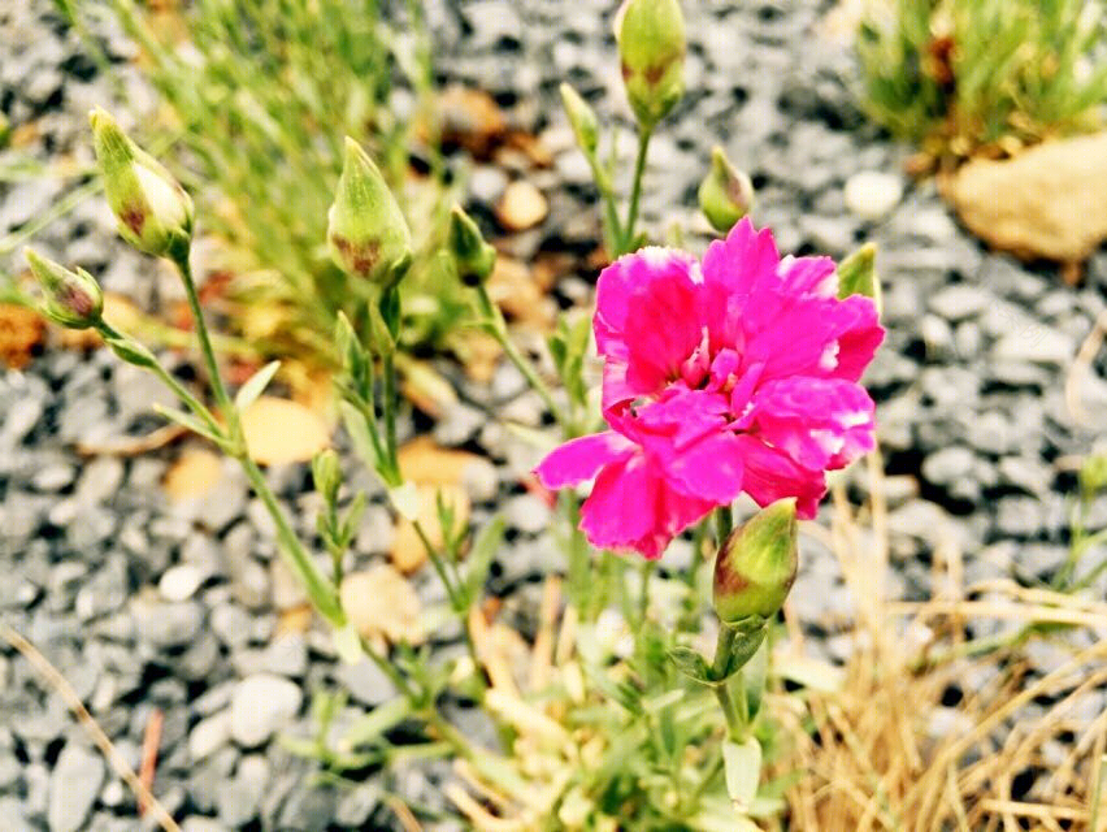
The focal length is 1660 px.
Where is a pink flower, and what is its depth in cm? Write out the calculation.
Location: (717, 389)
Endpoints: (582, 519), (834, 277)
Size in the image = √((834 - 582)² + (519 - 277)²) = 349 px
Physical size ≈ 3.8 cm
Distance from the camera = focal length · physical size / size in the image = 1660 · 3.8 / 349 = 18.1 cm
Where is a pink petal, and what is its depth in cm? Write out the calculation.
Location: (639, 321)
Endpoints: (621, 406), (661, 248)
Size in the image = √((661 - 621)² + (406 - 248)²) = 163 px
Physical size ≈ 1.8 cm
Distance from the camera = focal length · physical size / size in the image = 1660 · 1.8 / 163 = 18.3 cm
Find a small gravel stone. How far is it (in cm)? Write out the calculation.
Location: (263, 707)
Endpoints: (234, 739), (287, 680)
Size in the image = √((287 - 234)² + (739 - 680)²) = 79 px
Physical size ≈ 1.4 cm
Distance from the camera = focal length · physical size / size in the image = 1660 · 1.4 / 79 = 29.4 cm
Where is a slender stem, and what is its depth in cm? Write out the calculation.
Location: (452, 602)
Endpoints: (417, 520), (483, 697)
Size in the image = √((483 - 417)² + (697 - 520)²) = 189 px
Physical size ≈ 2.9 cm
Distance from the camera = focal length · physical size / size in the image = 1660 · 2.9 / 189 = 25.5 cm
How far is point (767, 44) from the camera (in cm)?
40.7
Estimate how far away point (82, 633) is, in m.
0.31
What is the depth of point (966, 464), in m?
0.33
